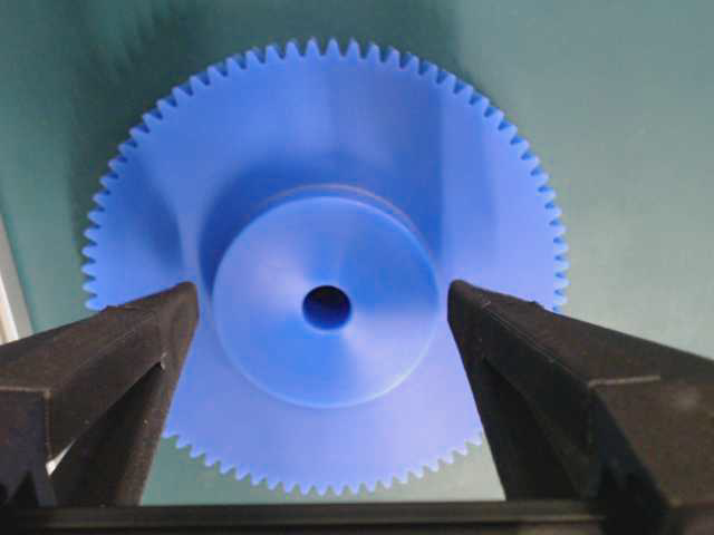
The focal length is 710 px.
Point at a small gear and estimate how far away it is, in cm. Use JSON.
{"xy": [325, 290], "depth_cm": 18.9}
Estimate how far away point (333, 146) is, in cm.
17.5
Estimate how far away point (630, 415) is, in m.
0.089
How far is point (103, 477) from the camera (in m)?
0.127
